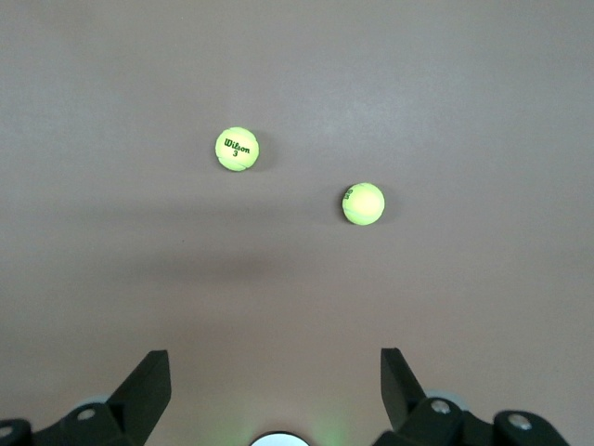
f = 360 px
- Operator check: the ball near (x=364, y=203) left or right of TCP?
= right
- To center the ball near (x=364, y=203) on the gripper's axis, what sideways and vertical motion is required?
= Right 4.6 in; up 1.8 in.
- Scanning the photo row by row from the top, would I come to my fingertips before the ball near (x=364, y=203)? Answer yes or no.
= No.
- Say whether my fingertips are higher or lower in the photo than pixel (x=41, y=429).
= Higher.
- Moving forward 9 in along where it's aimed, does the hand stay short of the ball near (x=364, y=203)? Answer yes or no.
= Yes.
